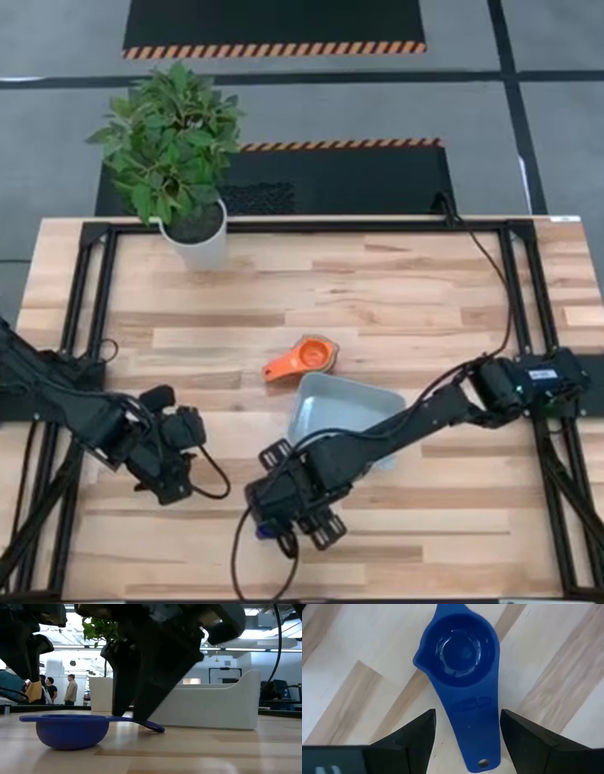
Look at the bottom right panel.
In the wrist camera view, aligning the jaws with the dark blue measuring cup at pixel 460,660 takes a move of 6 mm left and 35 mm up.
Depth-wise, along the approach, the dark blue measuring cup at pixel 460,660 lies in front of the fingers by 23 mm.
